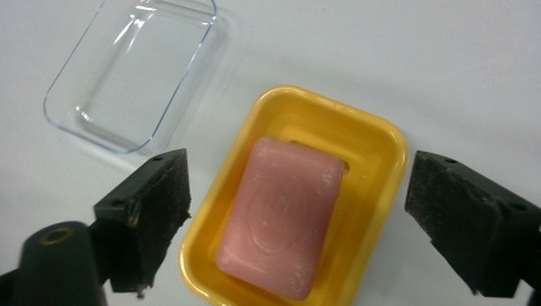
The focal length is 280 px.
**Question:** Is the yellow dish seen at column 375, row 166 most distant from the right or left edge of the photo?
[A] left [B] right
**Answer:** A

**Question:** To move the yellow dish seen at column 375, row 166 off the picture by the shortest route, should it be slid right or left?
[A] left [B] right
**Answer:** B

